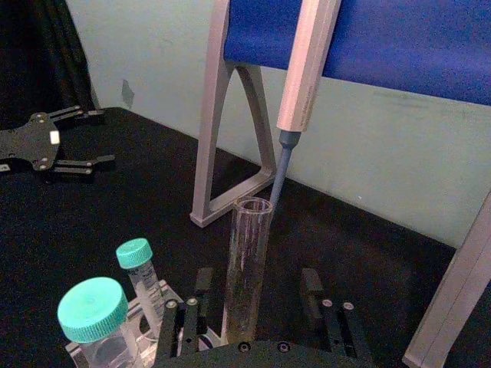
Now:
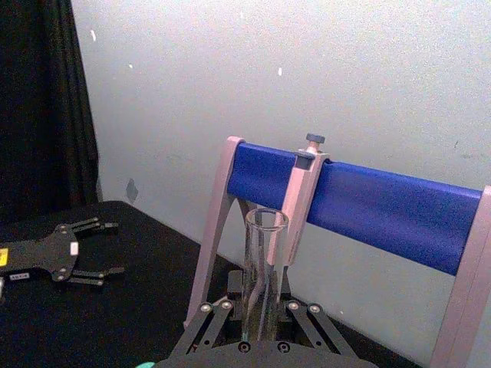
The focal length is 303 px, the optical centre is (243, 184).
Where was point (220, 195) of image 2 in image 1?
[216, 62]
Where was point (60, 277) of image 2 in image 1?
[42, 167]
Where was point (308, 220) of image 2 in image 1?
[323, 74]
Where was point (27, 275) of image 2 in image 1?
[6, 167]
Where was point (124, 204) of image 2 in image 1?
[121, 109]
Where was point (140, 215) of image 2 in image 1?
[139, 118]
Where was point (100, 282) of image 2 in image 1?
[89, 171]
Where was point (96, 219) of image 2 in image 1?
[77, 107]
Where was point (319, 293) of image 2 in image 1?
[334, 180]
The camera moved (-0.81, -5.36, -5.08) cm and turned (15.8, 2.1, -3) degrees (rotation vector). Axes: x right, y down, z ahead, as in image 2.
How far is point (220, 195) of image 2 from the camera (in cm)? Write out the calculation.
In image 1: (216, 62)
Lens distortion: small
Without the rotation = (216, 62) rotated by (-15.8, -2.1, 3) degrees = (211, 150)
Parallax in y = 150 - 195 = -45 px
Pixels from centre = 150 - 184 = -34 px
Depth = (focal length × move down - pixels from centre × move ahead) / parallax = (303 × (-5.36) - (-34) × (-5.08)) / (-45) = (-1624.08 - 172.72) / (-45) = -1796.8 / (-45) = 39.9 cm
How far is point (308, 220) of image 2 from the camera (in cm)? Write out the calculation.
In image 1: (323, 74)
Lens distortion: small
Without the rotation = (323, 74) rotated by (-15.8, -2.1, 3) degrees = (310, 166)
Parallax in y = 166 - 220 = -54 px
Pixels from centre = 166 - 184 = -18 px
Depth = (focal length × move down - pixels from centre × move ahead) / parallax = (303 × (-5.36) - (-18) × (-5.08)) / (-54) = (-1624.08 - 91.44) / (-54) = -1715.52 / (-54) = 31.8 cm
